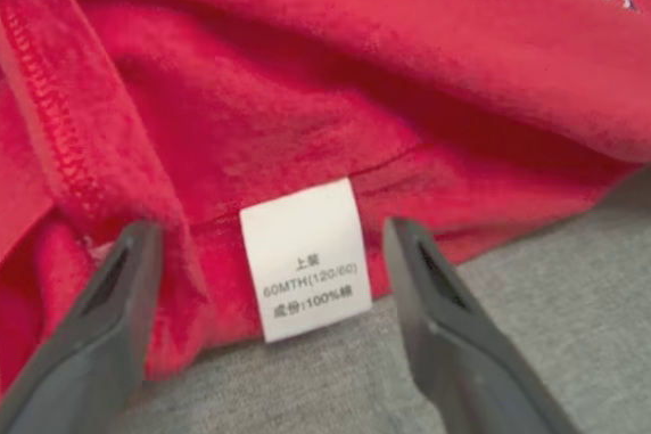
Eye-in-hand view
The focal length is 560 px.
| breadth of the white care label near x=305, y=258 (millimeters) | 25 |
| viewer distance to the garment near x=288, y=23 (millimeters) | 112 |
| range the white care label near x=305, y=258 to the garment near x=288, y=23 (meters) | 0.05 |
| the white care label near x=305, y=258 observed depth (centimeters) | 12 |
